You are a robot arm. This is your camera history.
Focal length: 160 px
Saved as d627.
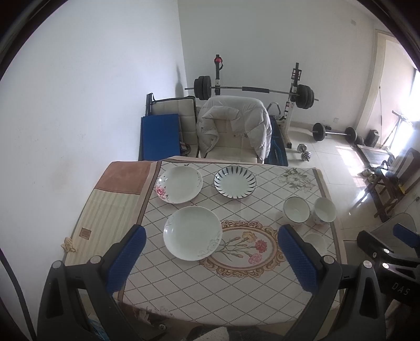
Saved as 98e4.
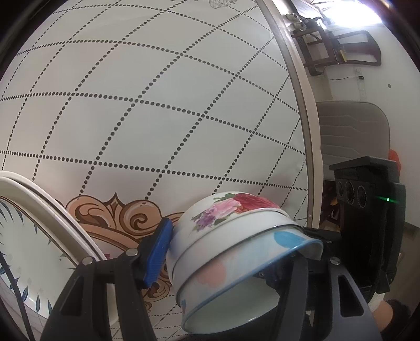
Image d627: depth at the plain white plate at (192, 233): 55.1 centimeters
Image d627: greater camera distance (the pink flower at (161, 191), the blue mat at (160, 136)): The blue mat
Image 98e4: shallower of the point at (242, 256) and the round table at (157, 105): The point at (242, 256)
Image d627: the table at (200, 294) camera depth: 40.7 centimeters
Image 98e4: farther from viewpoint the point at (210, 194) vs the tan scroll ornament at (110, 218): The point at (210, 194)
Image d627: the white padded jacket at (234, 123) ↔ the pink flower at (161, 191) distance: 76.9 centimeters
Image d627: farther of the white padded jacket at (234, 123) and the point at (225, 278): The white padded jacket at (234, 123)
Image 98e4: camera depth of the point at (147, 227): 14.1 centimeters
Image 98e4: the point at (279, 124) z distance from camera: 18.5 centimeters
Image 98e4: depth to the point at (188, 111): 13.4 centimeters
